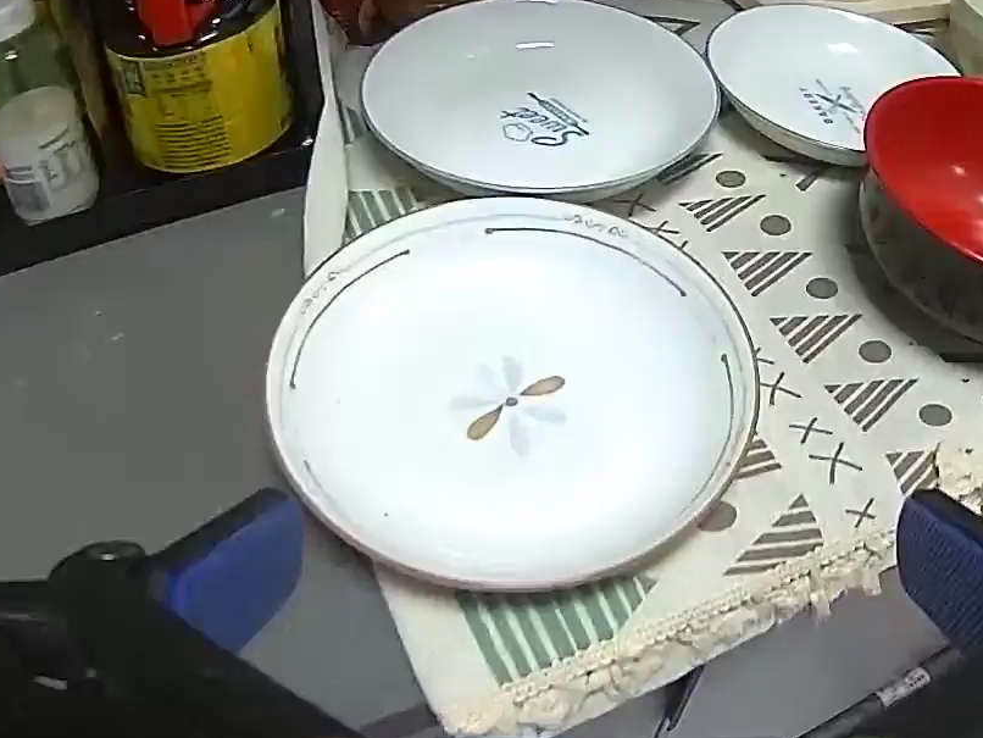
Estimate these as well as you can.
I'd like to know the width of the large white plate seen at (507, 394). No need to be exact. Just about 19 cm.
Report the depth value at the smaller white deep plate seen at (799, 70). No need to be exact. Looks like 57 cm.
